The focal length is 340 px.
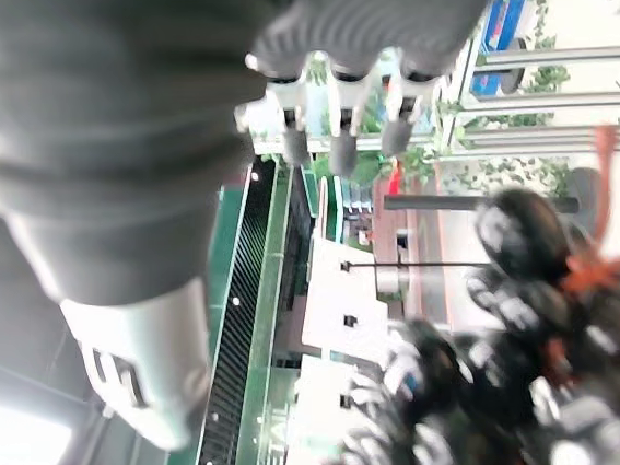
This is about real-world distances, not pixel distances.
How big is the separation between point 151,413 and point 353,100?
0.133 m

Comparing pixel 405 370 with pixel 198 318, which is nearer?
pixel 198 318

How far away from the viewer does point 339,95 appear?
0.145 metres

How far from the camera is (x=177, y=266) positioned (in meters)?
0.069

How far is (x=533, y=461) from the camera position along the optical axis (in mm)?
92

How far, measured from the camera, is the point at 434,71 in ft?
0.328

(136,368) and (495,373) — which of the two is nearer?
(136,368)

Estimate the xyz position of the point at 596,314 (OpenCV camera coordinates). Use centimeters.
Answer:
(7.4, 2.1, 9.0)

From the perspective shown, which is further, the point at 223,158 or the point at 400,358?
the point at 400,358

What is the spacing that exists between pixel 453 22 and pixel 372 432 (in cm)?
12.1

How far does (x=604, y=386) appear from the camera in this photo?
0.079 m

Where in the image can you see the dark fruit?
(507,380)

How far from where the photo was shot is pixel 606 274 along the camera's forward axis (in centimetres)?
9.7

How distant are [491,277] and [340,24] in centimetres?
9.1

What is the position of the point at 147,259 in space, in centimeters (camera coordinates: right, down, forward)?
(-3.1, 0.5, 6.3)

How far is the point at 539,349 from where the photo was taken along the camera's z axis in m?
0.098

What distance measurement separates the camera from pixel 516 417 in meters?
0.099

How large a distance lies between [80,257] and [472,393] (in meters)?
0.112
